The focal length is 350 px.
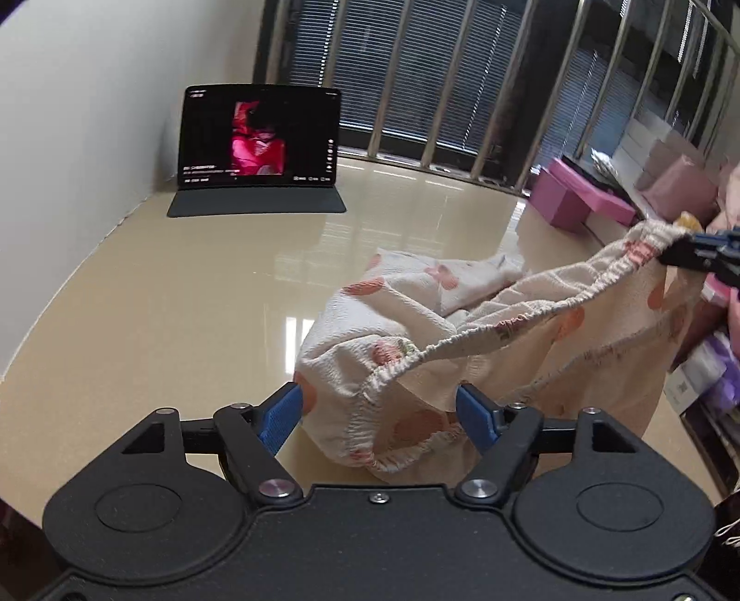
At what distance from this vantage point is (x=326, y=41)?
595mm

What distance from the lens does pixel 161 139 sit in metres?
0.454

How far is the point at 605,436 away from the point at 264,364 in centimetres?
27.4

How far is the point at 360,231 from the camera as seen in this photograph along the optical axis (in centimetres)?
49.7

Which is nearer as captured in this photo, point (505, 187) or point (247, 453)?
point (247, 453)

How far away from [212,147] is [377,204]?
304 mm

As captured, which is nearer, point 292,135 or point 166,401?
point 166,401

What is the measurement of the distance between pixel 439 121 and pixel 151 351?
0.708 metres

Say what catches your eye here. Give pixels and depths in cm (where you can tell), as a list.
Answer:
- shorts (397, 333)
- table (185, 301): 32.6 cm

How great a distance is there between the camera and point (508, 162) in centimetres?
79.9

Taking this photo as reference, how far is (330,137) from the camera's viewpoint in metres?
0.557

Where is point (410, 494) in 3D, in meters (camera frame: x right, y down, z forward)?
(0.006, 0.037, 0.059)

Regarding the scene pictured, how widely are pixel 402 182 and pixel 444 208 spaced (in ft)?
0.373

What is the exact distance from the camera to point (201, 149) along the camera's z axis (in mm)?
480

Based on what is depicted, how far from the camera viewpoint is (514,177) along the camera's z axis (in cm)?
79.8

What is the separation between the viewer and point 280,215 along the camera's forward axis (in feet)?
1.598

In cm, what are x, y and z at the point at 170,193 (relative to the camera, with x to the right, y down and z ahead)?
(-34.8, -18.7, 48.4)

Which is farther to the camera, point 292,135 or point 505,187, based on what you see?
point 505,187
